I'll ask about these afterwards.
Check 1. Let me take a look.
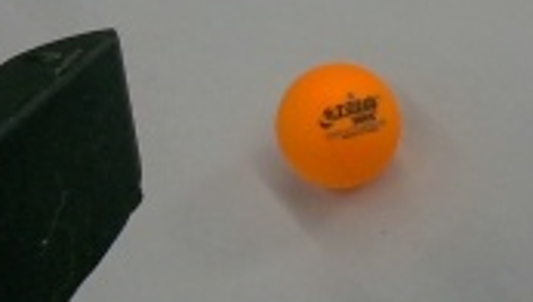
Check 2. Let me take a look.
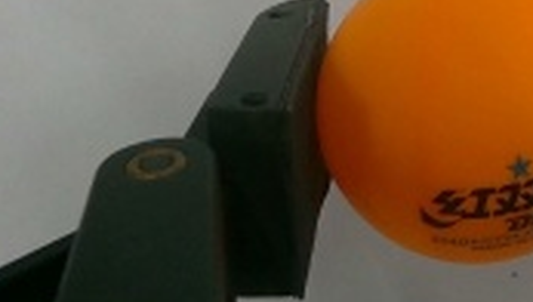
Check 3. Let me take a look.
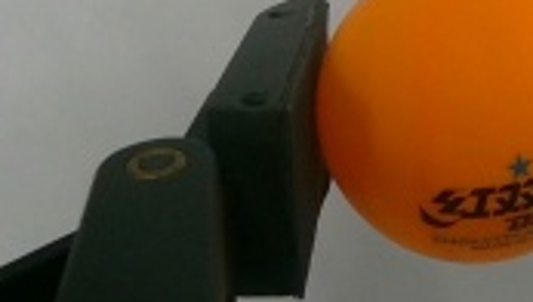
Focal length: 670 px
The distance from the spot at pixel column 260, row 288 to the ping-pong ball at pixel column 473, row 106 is 0.034 m.
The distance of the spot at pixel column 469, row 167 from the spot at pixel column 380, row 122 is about 0.013 m.
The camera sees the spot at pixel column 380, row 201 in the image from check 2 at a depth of 0.085 m.
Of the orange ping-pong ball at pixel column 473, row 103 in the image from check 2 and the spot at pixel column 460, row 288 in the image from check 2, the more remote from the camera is the spot at pixel column 460, row 288 in the image from check 2.
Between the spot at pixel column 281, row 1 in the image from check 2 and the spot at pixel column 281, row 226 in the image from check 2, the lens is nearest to the spot at pixel column 281, row 226 in the image from check 2.
